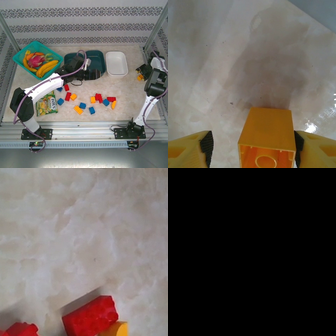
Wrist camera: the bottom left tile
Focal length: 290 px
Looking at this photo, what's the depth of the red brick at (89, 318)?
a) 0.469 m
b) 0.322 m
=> b)
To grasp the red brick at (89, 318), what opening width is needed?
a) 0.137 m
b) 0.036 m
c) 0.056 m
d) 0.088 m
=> b)
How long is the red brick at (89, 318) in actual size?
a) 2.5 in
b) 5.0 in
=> a)
